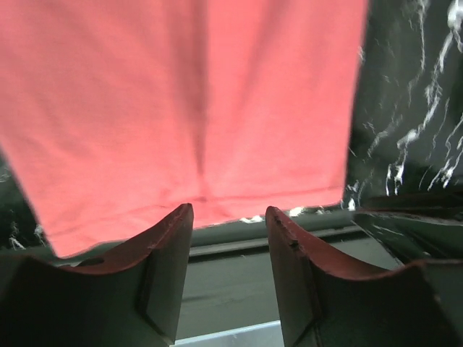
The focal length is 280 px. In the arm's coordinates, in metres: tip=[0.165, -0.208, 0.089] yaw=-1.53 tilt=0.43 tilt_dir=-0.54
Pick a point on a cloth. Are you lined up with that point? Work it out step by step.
Cloth: pixel (143, 108)
Where the gripper would land: (204, 149)
Gap right in the picture: about -0.041 m
Gap up in the picture: about 0.035 m
Picture right, in the arm's axes = (cos(yaw), sin(yaw)) = (cos(-1.53), sin(-1.53)) = (0.041, -0.999)
Picture up, in the arm's axes = (-sin(yaw), cos(yaw)) = (0.999, 0.041)
Move = gap right * picture right + gap up * picture up = -0.041 * (0.041, -0.999) + 0.035 * (0.999, 0.041) = (0.033, 0.042) m
New position = tip + move = (0.165, -0.208) + (0.033, 0.042) = (0.198, -0.166) m
Distance to move = sqrt(0.033^2 + 0.042^2) = 0.053 m
Lined up (within 0.02 m)? 0.053 >= 0.02, so no
